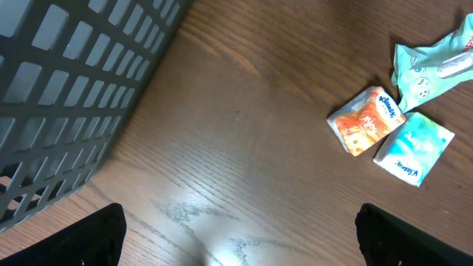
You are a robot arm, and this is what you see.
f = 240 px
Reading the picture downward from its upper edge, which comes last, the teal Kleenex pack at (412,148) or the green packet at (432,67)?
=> the teal Kleenex pack
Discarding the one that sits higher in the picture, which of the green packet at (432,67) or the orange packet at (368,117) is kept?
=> the orange packet
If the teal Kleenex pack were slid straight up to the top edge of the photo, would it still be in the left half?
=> no
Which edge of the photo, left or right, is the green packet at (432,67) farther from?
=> left
